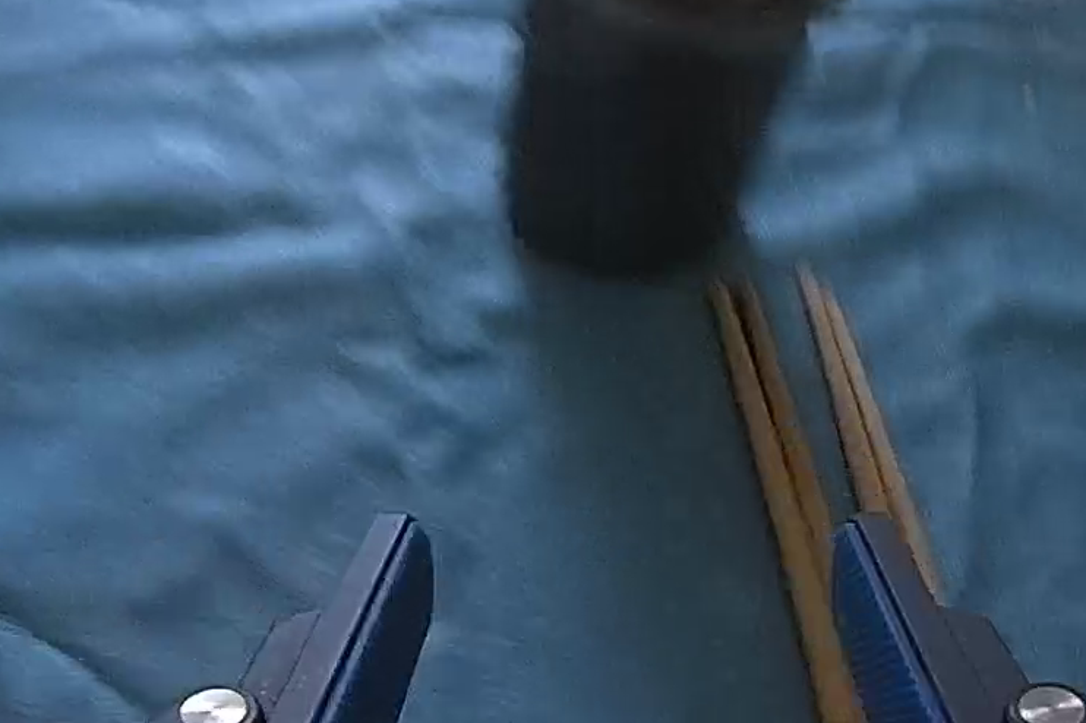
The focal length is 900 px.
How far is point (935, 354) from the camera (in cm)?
26.4
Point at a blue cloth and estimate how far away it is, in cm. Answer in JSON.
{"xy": [92, 259], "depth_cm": 22.8}
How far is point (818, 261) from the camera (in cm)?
27.9
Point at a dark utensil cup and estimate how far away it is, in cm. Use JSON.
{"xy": [653, 81], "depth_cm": 20.2}
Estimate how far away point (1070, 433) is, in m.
0.254
